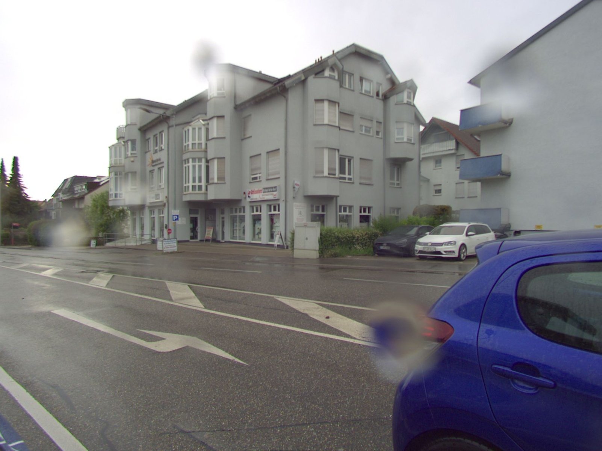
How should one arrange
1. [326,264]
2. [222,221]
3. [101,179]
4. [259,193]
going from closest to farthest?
[326,264], [259,193], [222,221], [101,179]

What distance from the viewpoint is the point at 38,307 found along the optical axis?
7.02 metres

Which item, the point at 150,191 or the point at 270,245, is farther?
the point at 150,191

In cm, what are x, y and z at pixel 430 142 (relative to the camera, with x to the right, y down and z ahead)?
(1433, -892, 4219)

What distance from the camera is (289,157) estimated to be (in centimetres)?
2204

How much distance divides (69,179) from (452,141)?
69453 millimetres

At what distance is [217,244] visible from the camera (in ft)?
90.6

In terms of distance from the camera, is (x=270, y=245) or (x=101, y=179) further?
(x=101, y=179)

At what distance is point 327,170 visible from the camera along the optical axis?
73.4 ft

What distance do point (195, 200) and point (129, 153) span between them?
33.3 ft

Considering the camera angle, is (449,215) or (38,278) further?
(449,215)

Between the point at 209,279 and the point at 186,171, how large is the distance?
18294 mm

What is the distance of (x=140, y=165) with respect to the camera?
3201 centimetres

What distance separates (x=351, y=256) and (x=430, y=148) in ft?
89.5

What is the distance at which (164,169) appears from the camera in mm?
28794

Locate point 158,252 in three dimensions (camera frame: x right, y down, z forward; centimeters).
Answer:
(-925, 170, 2395)

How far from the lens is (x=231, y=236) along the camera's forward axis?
27.6 m

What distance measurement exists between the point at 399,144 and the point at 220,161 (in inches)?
501

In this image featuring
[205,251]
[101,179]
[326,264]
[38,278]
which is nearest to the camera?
[38,278]

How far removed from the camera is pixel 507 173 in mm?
19561

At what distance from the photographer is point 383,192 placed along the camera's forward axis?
91.0 ft

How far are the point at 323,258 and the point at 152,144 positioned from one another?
21333 millimetres

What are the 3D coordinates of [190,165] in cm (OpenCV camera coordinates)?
(-802, -425, 2687)
